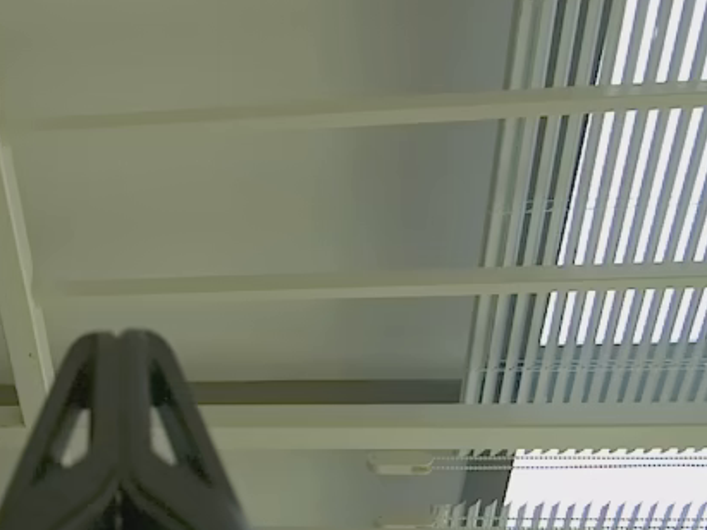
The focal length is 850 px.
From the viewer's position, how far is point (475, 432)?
0.972 metres

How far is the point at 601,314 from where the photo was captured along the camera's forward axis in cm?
106.3

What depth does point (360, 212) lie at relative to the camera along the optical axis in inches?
42.40

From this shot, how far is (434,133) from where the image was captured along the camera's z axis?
1.032 m

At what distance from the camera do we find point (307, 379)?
1.136m

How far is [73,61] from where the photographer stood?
913 millimetres

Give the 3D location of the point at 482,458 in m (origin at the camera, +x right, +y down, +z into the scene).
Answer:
(0.148, 0.234, 1.094)

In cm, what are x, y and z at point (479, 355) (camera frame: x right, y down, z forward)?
(13.5, 10.4, 104.3)

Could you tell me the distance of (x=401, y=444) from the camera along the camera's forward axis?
96.7cm

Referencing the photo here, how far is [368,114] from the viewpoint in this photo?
2.448 ft

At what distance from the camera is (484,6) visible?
0.965 metres

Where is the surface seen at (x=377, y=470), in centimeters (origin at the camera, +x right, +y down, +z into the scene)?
(2.7, 24.9, 106.5)
